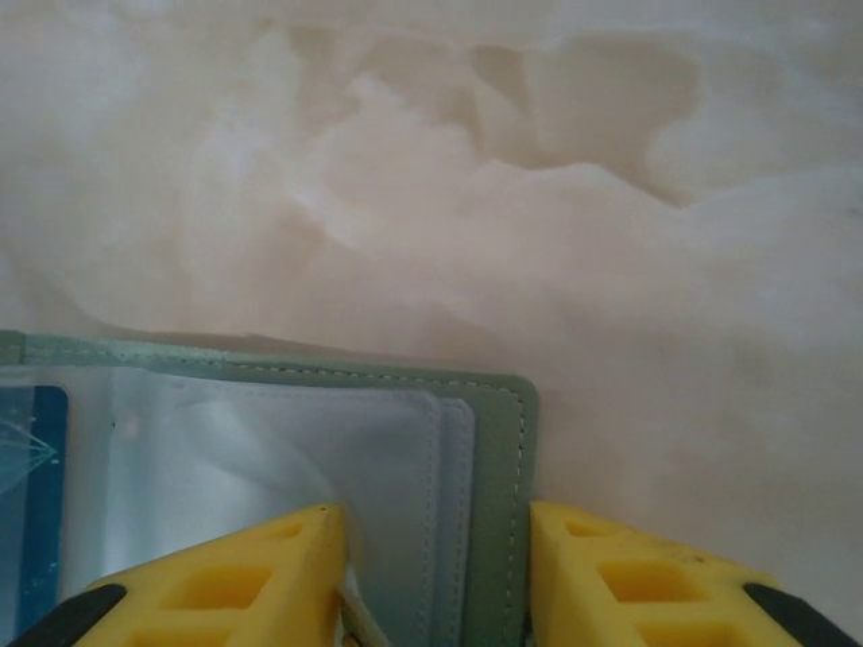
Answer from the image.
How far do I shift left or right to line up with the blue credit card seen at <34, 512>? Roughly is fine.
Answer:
That's 0.08 meters left.
